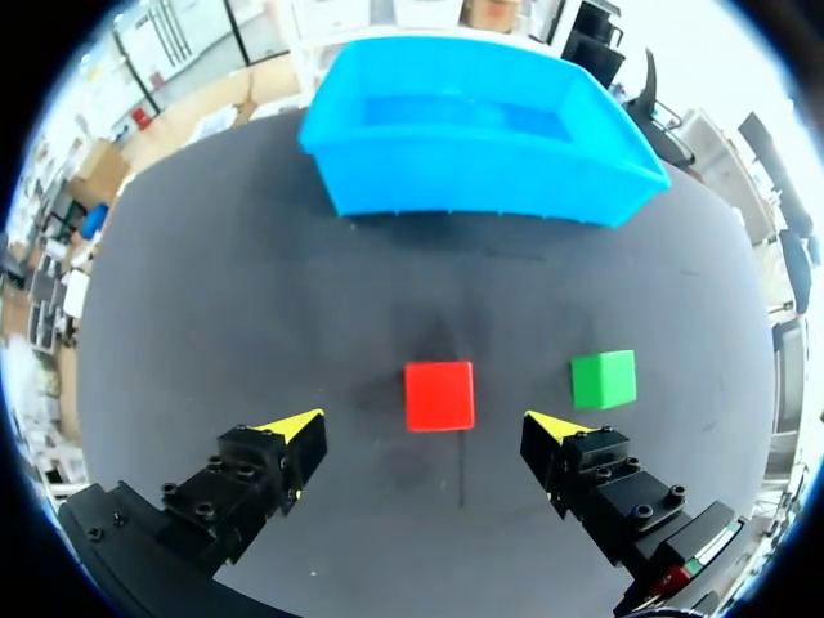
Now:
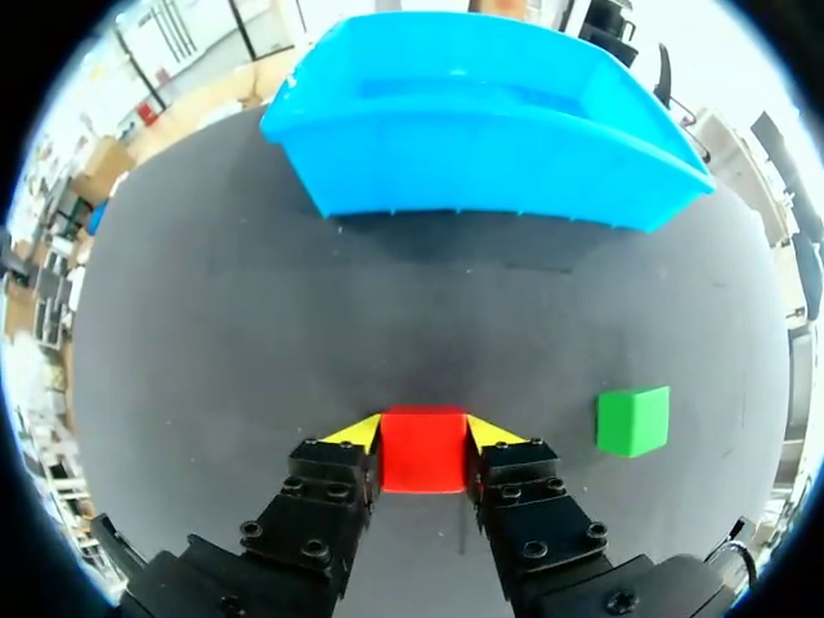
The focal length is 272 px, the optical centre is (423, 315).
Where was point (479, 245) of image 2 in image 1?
[468, 239]
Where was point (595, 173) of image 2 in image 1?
[561, 179]
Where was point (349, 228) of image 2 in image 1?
[362, 225]
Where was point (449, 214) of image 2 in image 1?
[443, 214]
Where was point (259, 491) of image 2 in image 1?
hidden
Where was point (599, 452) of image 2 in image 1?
[577, 411]
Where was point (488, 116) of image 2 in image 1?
[474, 140]
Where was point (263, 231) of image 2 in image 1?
[285, 227]
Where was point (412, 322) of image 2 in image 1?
[415, 299]
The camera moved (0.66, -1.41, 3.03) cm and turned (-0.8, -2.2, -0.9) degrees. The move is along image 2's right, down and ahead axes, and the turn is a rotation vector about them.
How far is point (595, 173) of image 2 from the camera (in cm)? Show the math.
Match in image 1: (561, 179)
Lens distortion: too large to triangulate
Estimated depth ≈ 9.4 cm
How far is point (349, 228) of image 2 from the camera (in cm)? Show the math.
Match in image 1: (362, 225)
Lens distortion: small
With the camera's turn undone = (362, 225) rotated by (0.8, 2.2, 0.9) degrees = (374, 221)
Shift in x = 374 - 349 = 25 px
Pixels from centre = 374 - 423 = -49 px
Depth = (focal length × move right - pixels from centre × move ahead) / shift = (272 × 0.66 - (-49) × 3.03) / 25 = (179.52 - (-148.47)) / 25 = 327.99 / 25 = 13.1 cm
